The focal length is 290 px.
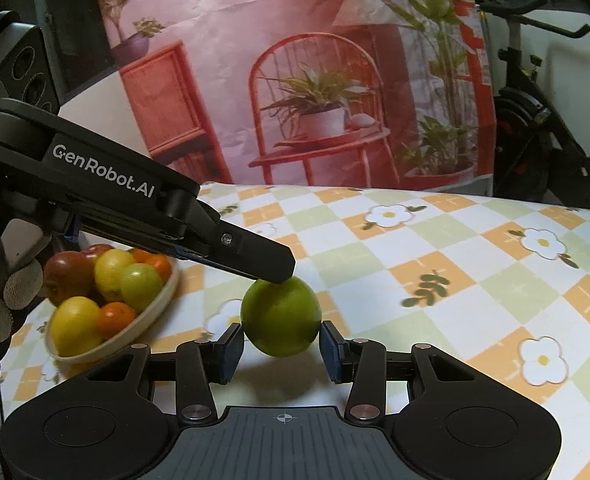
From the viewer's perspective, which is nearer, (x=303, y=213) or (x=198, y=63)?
(x=303, y=213)

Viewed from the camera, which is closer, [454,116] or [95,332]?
[95,332]

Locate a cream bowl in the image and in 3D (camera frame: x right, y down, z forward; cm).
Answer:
(156, 311), at (-12.4, 6.3, 23.0)

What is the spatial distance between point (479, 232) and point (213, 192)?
1.534 ft

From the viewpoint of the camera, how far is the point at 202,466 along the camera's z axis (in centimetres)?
3.7

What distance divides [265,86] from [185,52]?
0.828 ft

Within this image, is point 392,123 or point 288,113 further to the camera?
point 392,123

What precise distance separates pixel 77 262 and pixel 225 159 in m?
0.620

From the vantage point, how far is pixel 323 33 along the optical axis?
0.669 m

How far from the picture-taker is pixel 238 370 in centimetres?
17.9

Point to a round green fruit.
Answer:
[281,319]

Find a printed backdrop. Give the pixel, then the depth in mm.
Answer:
[314,108], 778 mm

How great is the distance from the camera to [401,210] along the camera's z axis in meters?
0.317

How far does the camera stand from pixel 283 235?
12.91 inches

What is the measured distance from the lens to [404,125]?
33.18 inches

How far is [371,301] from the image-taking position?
20.8 cm

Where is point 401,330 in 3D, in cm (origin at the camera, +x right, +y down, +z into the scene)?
(7.3, 6.0, 17.6)

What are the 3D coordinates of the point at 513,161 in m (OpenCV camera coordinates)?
(0.904, -0.342, 0.892)

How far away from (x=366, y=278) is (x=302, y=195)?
0.218m

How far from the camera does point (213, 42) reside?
2.072 ft

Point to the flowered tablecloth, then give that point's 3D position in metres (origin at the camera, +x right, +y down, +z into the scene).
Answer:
[467,269], at (0.144, 0.022, 0.207)
